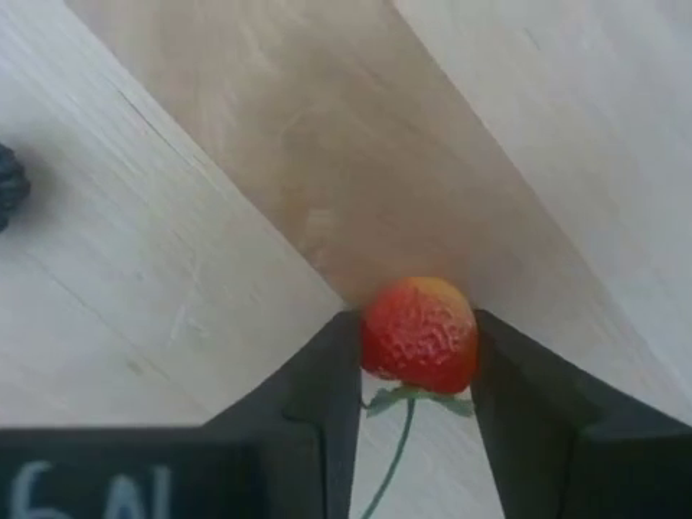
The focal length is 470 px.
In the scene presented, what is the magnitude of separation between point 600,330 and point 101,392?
117mm

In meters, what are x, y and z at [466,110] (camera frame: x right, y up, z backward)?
(0.024, 0.030, -0.093)

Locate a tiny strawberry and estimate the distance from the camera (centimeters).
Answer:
[418,335], 9.8 centimeters

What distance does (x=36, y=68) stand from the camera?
95 millimetres

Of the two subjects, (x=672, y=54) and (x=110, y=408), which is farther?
(x=110, y=408)

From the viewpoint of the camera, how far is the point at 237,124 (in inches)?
3.79

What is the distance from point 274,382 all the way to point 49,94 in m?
0.075

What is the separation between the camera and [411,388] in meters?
0.103

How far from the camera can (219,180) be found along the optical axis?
0.099 metres

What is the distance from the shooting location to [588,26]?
8.8 cm

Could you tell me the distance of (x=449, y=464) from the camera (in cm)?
11.6

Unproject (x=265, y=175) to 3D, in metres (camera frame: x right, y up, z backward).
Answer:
(-0.016, 0.017, -0.099)

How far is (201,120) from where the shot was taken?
0.096m

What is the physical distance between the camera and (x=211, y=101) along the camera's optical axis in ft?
0.313

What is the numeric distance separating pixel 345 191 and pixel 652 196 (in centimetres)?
6.5

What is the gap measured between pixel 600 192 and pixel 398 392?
62 mm

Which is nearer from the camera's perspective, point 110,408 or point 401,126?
point 401,126
